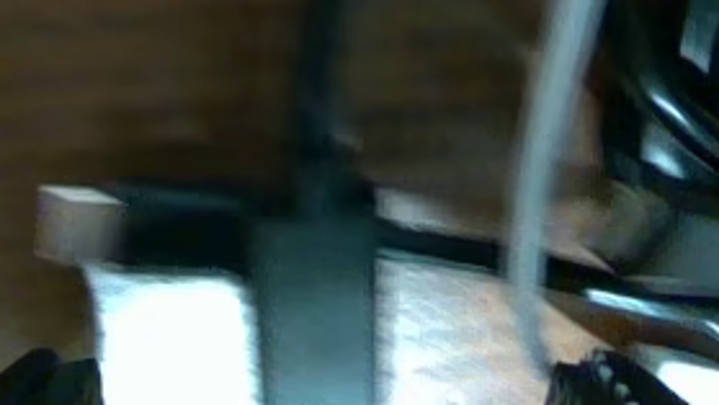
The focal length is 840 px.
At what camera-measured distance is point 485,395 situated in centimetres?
12.0

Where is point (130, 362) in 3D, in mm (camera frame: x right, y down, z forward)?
(-28, 19, 104)

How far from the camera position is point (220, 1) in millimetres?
86

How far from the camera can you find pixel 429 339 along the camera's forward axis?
113 millimetres

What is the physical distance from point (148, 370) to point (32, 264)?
2.0 cm

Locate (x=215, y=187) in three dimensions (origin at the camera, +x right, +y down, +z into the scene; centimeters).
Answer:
(-1.7, -0.2, 9.5)

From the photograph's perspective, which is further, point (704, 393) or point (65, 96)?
point (704, 393)

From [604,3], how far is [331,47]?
33 millimetres

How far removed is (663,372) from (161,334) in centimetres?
7.1

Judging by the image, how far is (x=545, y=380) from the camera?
12.2cm

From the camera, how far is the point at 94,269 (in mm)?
96

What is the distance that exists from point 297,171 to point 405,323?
2.9 cm

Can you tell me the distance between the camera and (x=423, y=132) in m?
0.10

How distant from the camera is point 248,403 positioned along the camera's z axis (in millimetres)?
111

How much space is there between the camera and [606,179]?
0.11 meters

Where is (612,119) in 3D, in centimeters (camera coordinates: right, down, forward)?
(3.1, -1.0, 10.3)

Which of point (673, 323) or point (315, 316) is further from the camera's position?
point (673, 323)

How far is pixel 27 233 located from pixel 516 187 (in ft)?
0.19

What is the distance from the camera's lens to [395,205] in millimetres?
103
